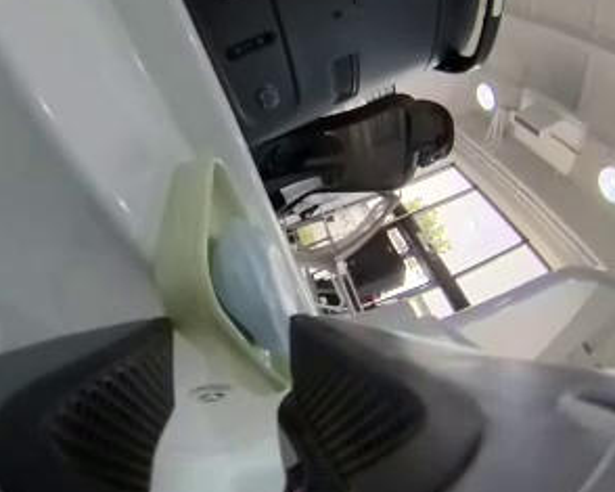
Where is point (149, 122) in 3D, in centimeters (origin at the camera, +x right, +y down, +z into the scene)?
(-6.7, -5.2, 11.6)

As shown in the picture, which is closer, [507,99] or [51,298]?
[51,298]

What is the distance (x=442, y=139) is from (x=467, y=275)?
4.954m

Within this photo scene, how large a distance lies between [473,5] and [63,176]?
705 millimetres

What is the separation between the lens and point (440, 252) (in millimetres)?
5735

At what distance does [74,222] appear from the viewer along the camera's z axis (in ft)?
0.259

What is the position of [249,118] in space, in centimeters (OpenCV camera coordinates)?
(-10.6, -24.4, 56.3)

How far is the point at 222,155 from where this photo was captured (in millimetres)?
168

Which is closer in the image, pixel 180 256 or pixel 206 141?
pixel 180 256

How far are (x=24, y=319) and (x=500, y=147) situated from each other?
7.009 metres

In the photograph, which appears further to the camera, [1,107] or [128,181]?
[128,181]

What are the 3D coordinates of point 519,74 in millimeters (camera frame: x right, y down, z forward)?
(4063, -2853, 4904)

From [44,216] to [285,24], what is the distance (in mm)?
485

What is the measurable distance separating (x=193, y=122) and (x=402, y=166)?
111.3 cm

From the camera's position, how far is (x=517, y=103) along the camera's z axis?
17.338ft

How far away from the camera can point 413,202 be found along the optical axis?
633.8 centimetres

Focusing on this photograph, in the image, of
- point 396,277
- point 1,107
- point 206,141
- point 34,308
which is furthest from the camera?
point 396,277

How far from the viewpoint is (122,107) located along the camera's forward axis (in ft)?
0.317

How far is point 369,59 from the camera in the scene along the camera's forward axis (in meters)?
0.536

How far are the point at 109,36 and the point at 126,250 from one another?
87 mm

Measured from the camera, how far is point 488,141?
583.5 cm

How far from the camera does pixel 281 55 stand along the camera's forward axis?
1.522 feet

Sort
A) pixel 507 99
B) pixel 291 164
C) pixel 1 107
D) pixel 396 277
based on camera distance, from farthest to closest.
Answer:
pixel 507 99 > pixel 396 277 > pixel 291 164 > pixel 1 107
